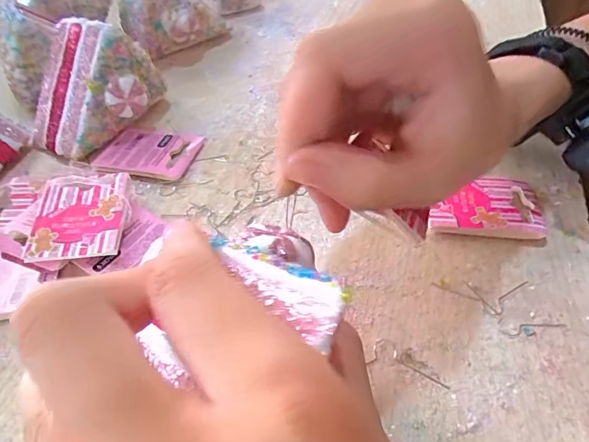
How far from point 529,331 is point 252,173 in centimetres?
17.2

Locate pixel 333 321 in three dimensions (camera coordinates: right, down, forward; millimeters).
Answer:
(9, 22, 94)

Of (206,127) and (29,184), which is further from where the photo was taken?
(206,127)

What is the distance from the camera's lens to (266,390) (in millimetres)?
71

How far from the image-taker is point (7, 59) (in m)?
0.294

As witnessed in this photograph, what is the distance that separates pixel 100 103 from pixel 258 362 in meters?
0.250

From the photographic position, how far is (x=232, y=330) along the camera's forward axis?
82 millimetres

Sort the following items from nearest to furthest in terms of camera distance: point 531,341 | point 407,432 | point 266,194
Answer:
1. point 407,432
2. point 531,341
3. point 266,194

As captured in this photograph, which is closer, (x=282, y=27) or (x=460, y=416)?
(x=460, y=416)

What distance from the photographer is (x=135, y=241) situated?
0.225 meters

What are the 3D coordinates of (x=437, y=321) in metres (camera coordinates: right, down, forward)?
(0.065, 0.046, 0.193)

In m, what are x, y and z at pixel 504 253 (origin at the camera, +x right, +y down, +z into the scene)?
(0.108, 0.017, 0.218)

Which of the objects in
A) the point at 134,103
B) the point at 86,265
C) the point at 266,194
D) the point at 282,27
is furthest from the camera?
the point at 282,27

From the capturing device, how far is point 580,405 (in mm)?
165

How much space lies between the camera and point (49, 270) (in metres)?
0.213

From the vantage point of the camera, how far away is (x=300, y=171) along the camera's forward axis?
0.132m

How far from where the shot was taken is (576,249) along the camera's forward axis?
217 mm

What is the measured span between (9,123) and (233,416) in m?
0.297

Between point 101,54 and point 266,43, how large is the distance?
0.165 meters

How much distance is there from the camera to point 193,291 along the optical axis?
90 mm

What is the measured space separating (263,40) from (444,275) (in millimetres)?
285

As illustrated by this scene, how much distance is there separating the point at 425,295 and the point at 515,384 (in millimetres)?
51

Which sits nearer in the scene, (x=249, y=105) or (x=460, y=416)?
(x=460, y=416)
